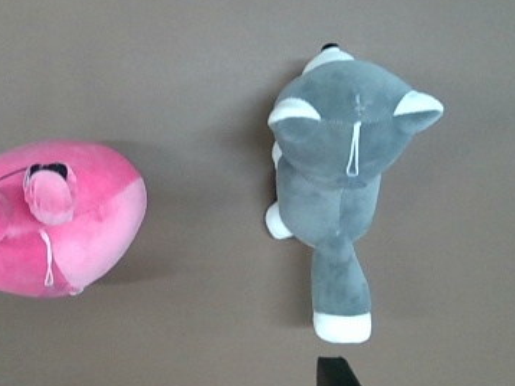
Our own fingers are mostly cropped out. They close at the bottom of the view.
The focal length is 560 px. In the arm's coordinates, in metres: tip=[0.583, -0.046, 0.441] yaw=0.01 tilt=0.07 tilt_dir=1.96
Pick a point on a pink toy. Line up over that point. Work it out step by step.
Pink toy: at (48, 213)
Where the gripper would land: (187, 199)
Gap right in the image ≈ -0.103 m
Gap up in the image ≈ 0.010 m (as if seen from straight overhead; perspective puts the point's pixel below the landing spot)
Image right, in the arm's axes = (cos(yaw), sin(yaw)) = (cos(0.01), sin(0.01)) = (1.000, 0.010)
Image up, in the arm's axes = (-sin(yaw), cos(yaw)) = (-0.010, 1.000)
Move = gap right × image right + gap up × image up = -0.103 × (1.000, 0.010) + 0.010 × (-0.010, 1.000) = (-0.103, 0.009) m
Target = tip + move = (0.583, -0.046) + (-0.103, 0.009) = (0.480, -0.037) m
Length of the move = √((-0.103)² + 0.009²) = 0.103 m
Lined up to begin with (within 0.02 m)? 0.103 ≥ 0.02, so no
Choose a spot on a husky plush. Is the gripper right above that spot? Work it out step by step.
Husky plush: at (341, 121)
Where the gripper would land: (187, 199)
Gap right in the image ≈ 0.128 m
Gap up in the image ≈ 0.080 m
Image right, in the arm's axes = (cos(yaw), sin(yaw)) = (cos(0.01), sin(0.01)) = (1.000, 0.010)
Image up, in the arm's axes = (-sin(yaw), cos(yaw)) = (-0.010, 1.000)
Move = gap right × image right + gap up × image up = 0.128 × (1.000, 0.010) + 0.080 × (-0.010, 1.000) = (0.127, 0.081) m
Target = tip + move = (0.583, -0.046) + (0.127, 0.081) = (0.710, 0.035) m
Length of the move = √(0.127² + 0.081²) = 0.151 m
Lined up (within 0.02 m)? 0.151 ≥ 0.02, so no
